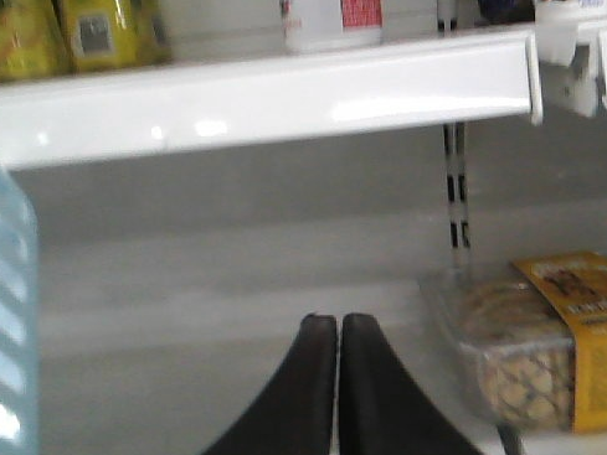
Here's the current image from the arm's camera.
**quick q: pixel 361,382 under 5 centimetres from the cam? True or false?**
False.

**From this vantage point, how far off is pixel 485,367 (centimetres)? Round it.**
The camera is 44 centimetres from pixel 485,367.

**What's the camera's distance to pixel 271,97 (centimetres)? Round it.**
That's 26 centimetres.

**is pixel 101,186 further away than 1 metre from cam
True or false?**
False.

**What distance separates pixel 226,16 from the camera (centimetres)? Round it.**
58 centimetres or so.

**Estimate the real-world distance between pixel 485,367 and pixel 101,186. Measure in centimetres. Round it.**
Best guess: 44 centimetres.

